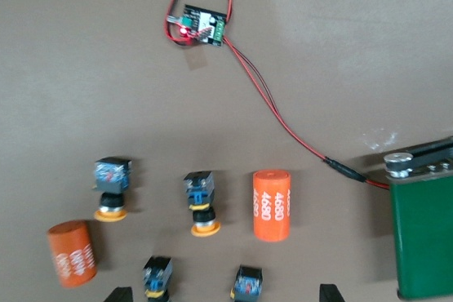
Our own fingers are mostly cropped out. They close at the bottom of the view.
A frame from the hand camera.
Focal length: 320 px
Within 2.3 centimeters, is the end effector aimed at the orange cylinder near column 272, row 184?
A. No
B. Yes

A

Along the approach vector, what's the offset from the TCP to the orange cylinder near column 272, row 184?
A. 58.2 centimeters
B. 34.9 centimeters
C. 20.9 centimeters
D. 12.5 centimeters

C

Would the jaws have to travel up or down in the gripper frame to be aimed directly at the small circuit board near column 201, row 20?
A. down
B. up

B

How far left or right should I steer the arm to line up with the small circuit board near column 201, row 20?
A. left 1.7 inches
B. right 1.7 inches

A

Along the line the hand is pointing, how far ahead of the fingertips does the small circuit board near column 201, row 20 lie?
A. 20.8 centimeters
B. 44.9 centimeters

A

